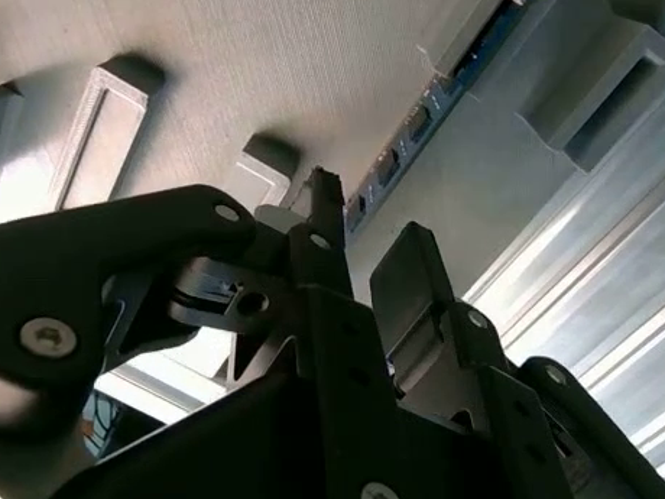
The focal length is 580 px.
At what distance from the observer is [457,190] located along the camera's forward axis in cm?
18.4

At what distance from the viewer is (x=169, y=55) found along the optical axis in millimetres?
169

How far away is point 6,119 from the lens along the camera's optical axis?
181mm

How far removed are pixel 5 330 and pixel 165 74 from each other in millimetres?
120

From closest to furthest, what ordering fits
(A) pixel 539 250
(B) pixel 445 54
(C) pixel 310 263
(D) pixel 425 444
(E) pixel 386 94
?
(D) pixel 425 444 < (C) pixel 310 263 < (B) pixel 445 54 < (E) pixel 386 94 < (A) pixel 539 250

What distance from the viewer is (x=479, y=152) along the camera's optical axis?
177 millimetres

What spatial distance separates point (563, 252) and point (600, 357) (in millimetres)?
50

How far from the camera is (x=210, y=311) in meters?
0.11

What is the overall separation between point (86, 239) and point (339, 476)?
5.4cm

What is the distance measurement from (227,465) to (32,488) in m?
0.02

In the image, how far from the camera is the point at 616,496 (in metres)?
0.10

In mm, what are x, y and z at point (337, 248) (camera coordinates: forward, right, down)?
(123, 1, 0)

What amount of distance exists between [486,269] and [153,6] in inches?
5.23

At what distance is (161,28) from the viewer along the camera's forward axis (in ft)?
0.54

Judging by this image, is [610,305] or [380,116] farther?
[610,305]

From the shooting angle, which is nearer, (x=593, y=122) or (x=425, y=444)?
(x=425, y=444)

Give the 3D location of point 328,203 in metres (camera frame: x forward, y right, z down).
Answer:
(0.140, -0.001, -0.011)

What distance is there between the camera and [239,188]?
178mm

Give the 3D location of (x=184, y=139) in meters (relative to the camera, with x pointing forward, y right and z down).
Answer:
(0.181, -0.047, -0.035)

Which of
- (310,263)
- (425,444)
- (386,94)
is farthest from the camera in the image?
(386,94)

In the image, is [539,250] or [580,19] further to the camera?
[539,250]

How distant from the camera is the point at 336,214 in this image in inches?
5.37

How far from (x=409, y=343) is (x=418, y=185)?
0.07 meters
